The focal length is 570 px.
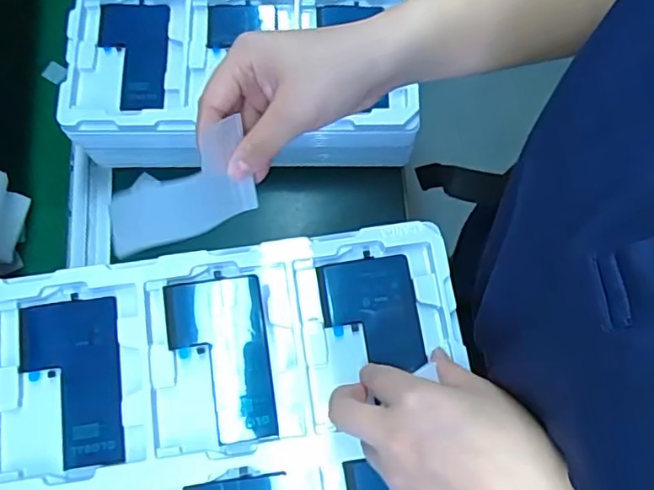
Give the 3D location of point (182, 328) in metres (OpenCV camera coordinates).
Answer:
(-0.098, 0.057, 0.387)

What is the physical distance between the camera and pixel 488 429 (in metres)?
0.286

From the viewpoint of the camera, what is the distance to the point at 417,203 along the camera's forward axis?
59.9 cm

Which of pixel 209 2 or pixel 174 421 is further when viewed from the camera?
pixel 209 2

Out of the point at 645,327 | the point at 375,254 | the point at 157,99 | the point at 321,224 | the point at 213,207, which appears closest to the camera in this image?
the point at 645,327

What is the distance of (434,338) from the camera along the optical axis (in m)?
0.387

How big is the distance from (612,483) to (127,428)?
0.287m

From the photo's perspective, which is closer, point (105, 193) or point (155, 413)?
point (155, 413)

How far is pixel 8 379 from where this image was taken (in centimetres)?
37.8

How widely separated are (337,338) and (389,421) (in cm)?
9.3

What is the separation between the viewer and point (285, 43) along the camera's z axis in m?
0.329

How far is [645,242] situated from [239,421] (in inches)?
10.72

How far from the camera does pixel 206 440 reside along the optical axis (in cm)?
36.9

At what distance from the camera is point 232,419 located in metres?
0.371

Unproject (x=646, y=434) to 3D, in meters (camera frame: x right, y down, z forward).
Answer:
(0.103, 0.061, 0.185)

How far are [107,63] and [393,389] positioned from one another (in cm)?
40.3

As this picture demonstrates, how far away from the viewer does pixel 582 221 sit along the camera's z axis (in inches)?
8.09

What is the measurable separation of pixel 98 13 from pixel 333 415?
0.439 metres

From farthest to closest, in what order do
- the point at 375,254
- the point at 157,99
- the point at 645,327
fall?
the point at 157,99 > the point at 375,254 > the point at 645,327

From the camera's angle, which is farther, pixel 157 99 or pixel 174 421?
pixel 157 99

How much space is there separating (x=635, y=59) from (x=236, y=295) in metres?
0.276

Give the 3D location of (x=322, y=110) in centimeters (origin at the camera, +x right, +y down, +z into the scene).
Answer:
(-0.3, -7.6, 32.4)

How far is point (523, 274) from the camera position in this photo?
0.253m
